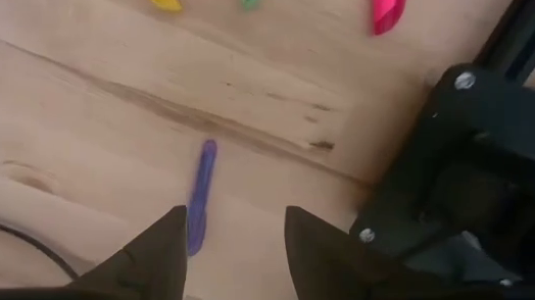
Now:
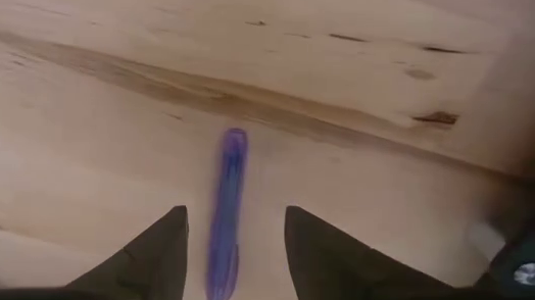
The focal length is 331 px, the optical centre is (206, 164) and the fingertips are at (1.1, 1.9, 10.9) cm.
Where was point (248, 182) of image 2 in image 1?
[215, 173]
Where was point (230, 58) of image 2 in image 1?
[210, 100]
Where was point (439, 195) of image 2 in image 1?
[326, 190]
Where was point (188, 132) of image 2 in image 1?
[182, 139]
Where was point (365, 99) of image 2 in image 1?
[283, 130]
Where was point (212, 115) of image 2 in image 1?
[198, 131]
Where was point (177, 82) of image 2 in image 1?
[179, 110]
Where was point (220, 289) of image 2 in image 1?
[193, 242]
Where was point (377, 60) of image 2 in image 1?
[289, 110]
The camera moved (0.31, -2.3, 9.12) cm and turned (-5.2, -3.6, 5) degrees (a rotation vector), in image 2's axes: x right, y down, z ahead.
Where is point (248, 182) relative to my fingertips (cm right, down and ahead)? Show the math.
In image 1: (215, 173)
Lens distortion: small
With the camera's turn undone = (215, 173) rotated by (5.2, 3.6, -5) degrees = (235, 141)
Disparity in y = 141 - 182 = -41 px
Pixels from centre = 141 - 164 = -23 px
Depth = (focal length * move down - pixels from centre * move ahead) / disparity = (331 * (-2.3) - (-23) * 9.12) / (-41) = (-761.3 - (-209.76)) / (-41) = -551.54 / (-41) = 13.5 cm
Right of the camera = (x - centre x) * depth / focal length = (248 - 206) * 13.5 / 331 = 1.7 cm
Down from the camera = (y - centre y) * depth / focal length = (182 - 164) * 13.5 / 331 = 0.7 cm
From the fingertips = (right, down, depth) - fingertips = (1.7, 0.7, 13.5) - (1.1, 1.9, 10.9) = (0.6, -1.2, 2.6) cm
Would closing now pinch that exact spot? no
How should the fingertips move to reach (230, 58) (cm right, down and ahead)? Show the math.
In image 1: (210, 100)
Lens distortion: small
With the camera's turn undone = (210, 100) rotated by (5.2, 3.6, -5) degrees = (224, 67)
Disparity in y = 67 - 58 = 9 px, too small to triangulate
Depth ≈ 11.7 cm
Right of the camera = (x - centre x) * depth / focal length = (230 - 206) * 11.7 / 331 = 0.8 cm
Down from the camera = (y - centre y) * depth / focal length = (58 - 164) * 11.7 / 331 = -3.7 cm
From the fingertips = (right, down, depth) - fingertips = (0.8, -3.7, 11.7) - (1.1, 1.9, 10.9) = (-0.3, -5.6, 0.8) cm
Would closing now pinch that exact spot? no
